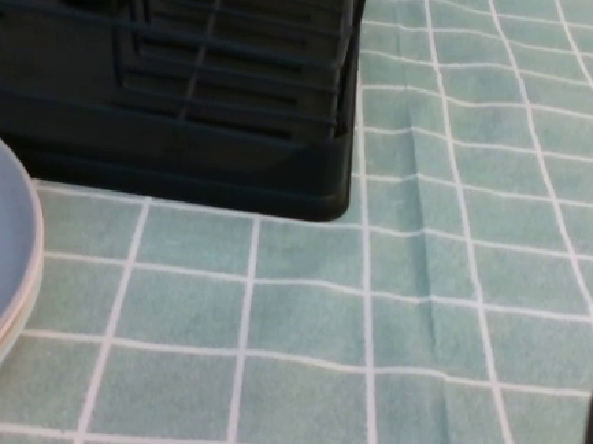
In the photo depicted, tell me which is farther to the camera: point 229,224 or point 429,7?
point 429,7

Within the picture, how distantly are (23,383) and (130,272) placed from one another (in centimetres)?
6.5

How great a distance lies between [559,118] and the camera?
0.48m

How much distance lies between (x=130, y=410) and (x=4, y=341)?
4.8 cm

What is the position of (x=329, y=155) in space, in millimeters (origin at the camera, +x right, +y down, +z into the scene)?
(15, -29, 364)

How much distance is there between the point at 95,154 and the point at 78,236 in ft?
0.13

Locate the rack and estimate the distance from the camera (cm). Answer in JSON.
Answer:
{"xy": [156, 58], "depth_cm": 42.7}

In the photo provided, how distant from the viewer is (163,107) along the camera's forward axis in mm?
400

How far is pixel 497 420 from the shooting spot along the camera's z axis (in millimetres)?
306

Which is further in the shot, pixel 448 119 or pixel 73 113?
pixel 448 119

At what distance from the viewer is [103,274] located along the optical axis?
33.2 cm

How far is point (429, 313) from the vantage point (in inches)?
13.51

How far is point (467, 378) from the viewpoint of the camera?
31.9 cm

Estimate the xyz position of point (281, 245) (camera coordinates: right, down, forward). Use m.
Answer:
(-0.007, 0.011, 0.361)

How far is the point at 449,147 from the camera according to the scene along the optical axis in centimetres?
44.0

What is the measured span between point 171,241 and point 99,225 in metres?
0.03

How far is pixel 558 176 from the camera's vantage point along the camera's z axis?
17.20 inches

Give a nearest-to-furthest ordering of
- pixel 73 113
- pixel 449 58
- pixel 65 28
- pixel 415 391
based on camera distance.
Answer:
pixel 415 391 → pixel 73 113 → pixel 65 28 → pixel 449 58
